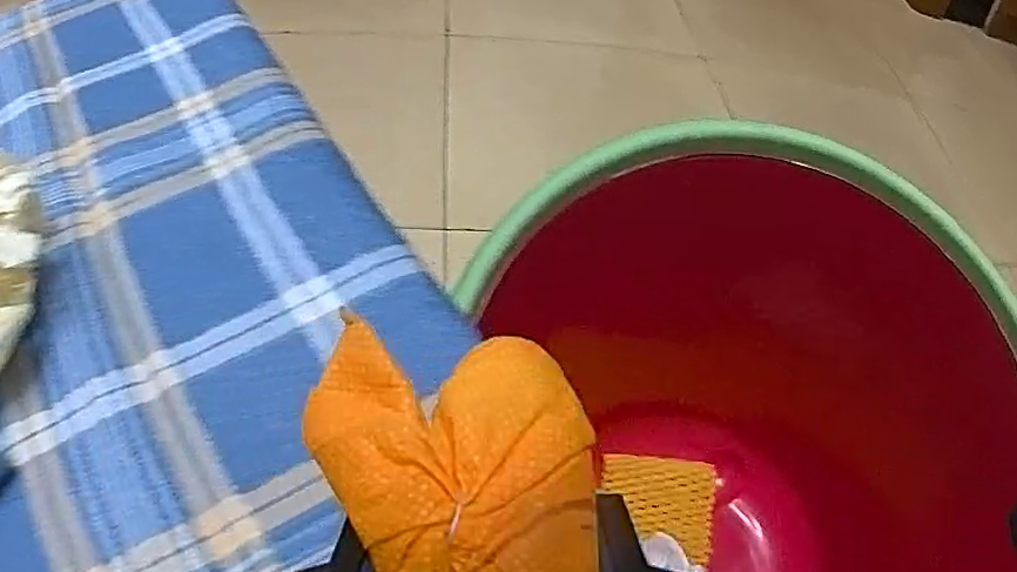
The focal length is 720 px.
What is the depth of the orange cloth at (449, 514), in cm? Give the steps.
Real size ≈ 3.7 cm
Edge pixels: (371, 558), (593, 436)
Size in pixels = √((593 − 371)² + (558 − 436)²) = 253 px
Depth = focal length × real size / size in pixels = 720 × 3.7 / 253 = 10.5 cm
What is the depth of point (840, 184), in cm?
28.3
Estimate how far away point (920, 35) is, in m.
1.59
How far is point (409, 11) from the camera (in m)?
1.31
